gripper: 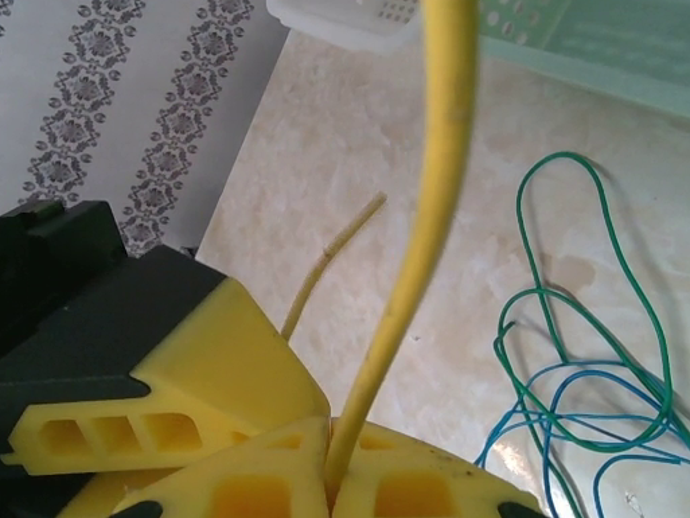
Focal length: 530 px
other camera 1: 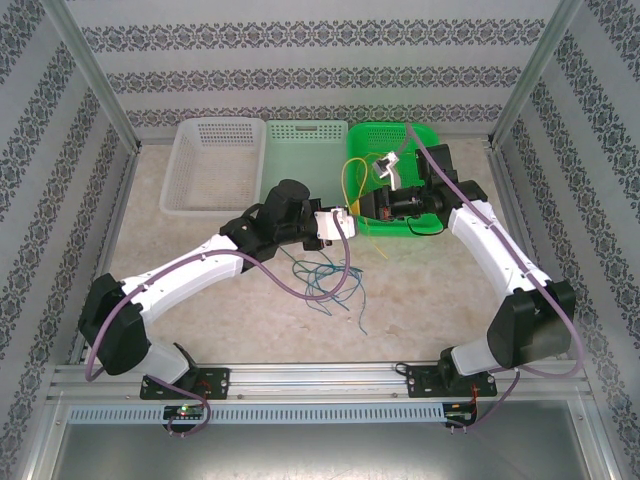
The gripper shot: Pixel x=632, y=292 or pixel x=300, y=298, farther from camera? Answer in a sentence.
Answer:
Pixel x=300, y=298 is further away.
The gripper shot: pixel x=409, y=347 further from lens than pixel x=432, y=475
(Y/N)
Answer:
Y.
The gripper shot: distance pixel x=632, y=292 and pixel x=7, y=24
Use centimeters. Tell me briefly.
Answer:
Around 69 centimetres.
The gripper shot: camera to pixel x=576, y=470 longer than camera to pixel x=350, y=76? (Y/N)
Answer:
N.
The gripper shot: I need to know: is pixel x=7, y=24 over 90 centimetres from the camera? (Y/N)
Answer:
N.
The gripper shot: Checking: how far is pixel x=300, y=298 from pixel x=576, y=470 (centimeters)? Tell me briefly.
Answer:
About 30 centimetres, straight-line.
